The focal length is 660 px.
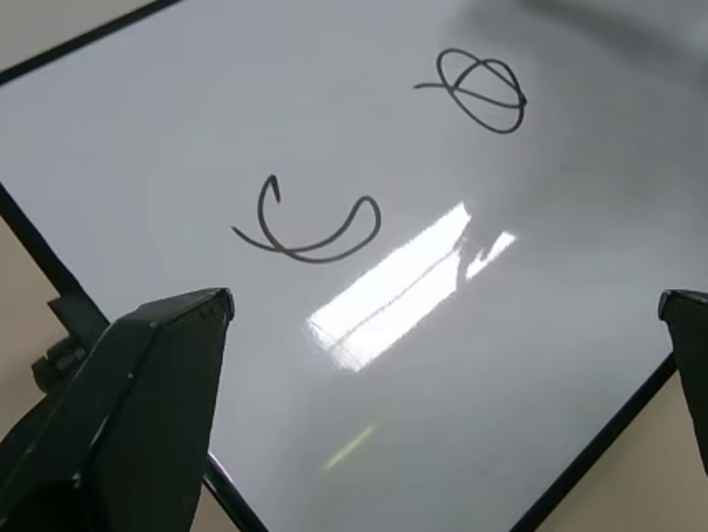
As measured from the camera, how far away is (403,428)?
0.18 m

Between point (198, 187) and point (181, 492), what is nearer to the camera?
point (181, 492)

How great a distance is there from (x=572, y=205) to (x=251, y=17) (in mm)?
125

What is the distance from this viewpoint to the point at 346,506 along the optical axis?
167 mm

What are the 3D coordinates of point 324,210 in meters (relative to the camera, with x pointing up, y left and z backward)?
(0.017, 0.008, -0.198)

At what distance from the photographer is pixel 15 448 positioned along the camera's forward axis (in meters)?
0.06

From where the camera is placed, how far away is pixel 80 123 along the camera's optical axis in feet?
0.66

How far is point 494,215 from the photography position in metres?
0.20

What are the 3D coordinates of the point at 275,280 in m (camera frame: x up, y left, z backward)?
(-0.004, 0.022, -0.188)

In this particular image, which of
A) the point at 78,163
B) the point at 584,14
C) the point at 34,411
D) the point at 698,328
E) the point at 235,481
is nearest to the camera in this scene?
the point at 34,411

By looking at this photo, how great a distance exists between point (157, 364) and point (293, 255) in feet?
0.39

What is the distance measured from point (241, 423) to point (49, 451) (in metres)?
0.11

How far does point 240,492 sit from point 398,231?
3.36 inches

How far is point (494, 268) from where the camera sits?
0.20 meters

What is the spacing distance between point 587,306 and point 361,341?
70mm

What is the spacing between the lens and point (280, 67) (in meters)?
0.22

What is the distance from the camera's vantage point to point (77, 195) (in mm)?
191

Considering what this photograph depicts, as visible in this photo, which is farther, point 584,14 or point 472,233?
point 584,14

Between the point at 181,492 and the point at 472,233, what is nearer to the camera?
the point at 181,492

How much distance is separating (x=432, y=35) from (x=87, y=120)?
0.12m

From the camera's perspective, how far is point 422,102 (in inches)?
8.60

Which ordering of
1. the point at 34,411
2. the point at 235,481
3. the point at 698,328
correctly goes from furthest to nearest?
the point at 235,481
the point at 698,328
the point at 34,411

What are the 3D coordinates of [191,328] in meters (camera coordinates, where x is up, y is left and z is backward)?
(-0.008, 0.021, -0.088)
